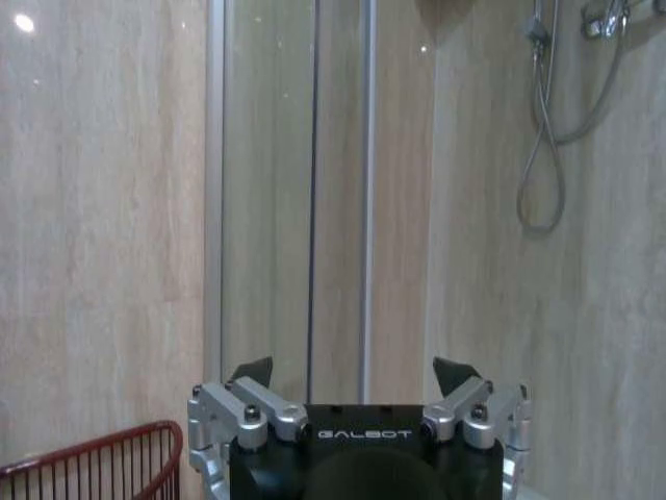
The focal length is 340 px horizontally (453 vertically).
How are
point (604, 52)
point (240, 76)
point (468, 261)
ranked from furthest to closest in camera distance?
point (468, 261) > point (604, 52) > point (240, 76)

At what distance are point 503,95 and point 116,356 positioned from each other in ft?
3.896

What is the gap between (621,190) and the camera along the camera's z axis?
86.6cm

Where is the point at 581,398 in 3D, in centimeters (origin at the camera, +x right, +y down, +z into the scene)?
(66.4, 28.9, 92.8)

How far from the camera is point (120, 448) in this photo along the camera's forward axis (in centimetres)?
68.9

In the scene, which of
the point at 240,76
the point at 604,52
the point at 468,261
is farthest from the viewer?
the point at 468,261

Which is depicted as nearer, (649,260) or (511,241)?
(649,260)

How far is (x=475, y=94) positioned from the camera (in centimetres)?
116.0

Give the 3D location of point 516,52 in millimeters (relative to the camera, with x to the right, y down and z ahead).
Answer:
(555, -477, 1055)

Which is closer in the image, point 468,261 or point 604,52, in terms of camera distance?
point 604,52

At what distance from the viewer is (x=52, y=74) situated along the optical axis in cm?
59.8

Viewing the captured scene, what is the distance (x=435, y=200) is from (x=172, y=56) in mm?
927

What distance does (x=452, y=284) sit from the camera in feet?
3.995

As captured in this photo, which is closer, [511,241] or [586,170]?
[586,170]

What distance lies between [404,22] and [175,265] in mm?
944

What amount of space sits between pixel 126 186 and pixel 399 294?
86.7cm

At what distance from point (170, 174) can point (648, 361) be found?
116.2 cm

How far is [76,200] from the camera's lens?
0.627m

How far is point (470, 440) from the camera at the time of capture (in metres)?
0.140

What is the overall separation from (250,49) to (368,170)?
478 millimetres

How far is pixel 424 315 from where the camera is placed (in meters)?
1.306

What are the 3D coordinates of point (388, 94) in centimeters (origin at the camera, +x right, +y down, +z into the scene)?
(16.8, -40.7, 113.4)

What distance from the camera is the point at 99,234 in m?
0.651
